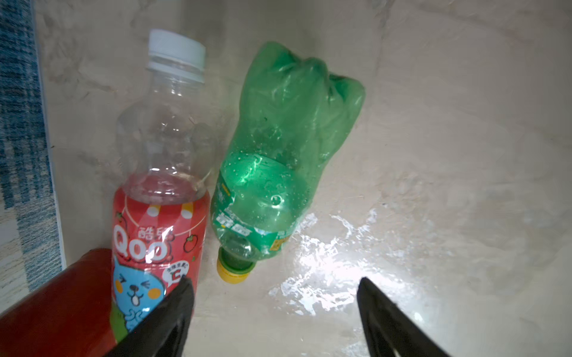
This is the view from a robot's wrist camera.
In the wrist-mounted camera's picture, how far above or below the tool's aim does the crushed green bottle near 278,160 appear? I need it in centimetres. No need to be exact. -> A correction of 5 cm up.
How far apart sideways are the gripper tips and the red pencil cup near 61,309, and in what direction? I need it in centimetres. No need to be exact. -> 16 cm left, roughly.
The red label near 158,229 closer than 5 cm to the fingertips? -> no
